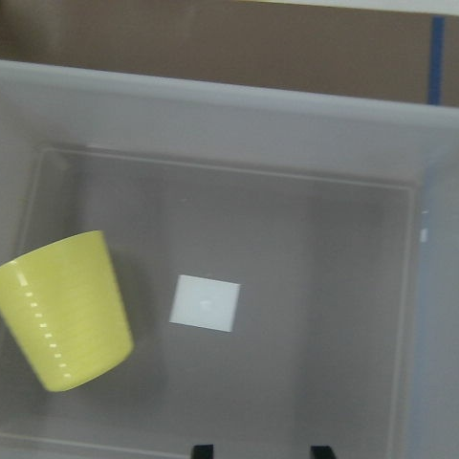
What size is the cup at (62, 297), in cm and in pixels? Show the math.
Real size ≈ 8.5 cm
Endpoints: (38, 249), (101, 374)
Apparent size = sqrt((101 - 38)^2 + (374 - 249)^2) = 140 px
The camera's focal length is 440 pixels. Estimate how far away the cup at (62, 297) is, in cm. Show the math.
Distance = focal length * real size / apparent size = 440 * 8.5 / 140 = 26.7 cm
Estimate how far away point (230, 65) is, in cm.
35.7
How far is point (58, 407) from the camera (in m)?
0.31
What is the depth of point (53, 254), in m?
0.27
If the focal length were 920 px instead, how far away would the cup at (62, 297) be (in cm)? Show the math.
Distance = focal length * real size / apparent size = 920 * 8.5 / 140 = 55.9 cm
